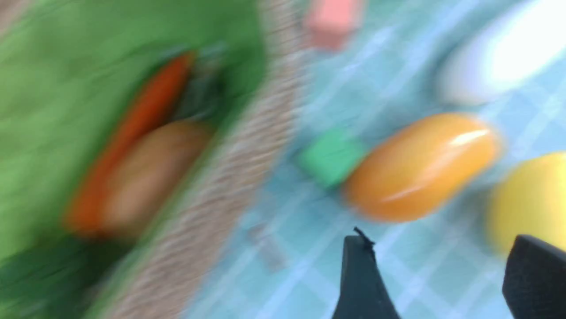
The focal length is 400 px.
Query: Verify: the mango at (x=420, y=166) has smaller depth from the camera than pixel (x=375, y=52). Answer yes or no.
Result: Yes
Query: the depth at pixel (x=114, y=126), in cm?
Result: 29.0 cm or so.
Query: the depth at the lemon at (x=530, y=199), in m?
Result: About 0.281 m.
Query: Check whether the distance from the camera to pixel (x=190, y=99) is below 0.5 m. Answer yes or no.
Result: Yes
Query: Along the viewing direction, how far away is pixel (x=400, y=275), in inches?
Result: Roughly 12.6 in.
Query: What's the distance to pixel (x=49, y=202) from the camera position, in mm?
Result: Somewhere near 276 mm.
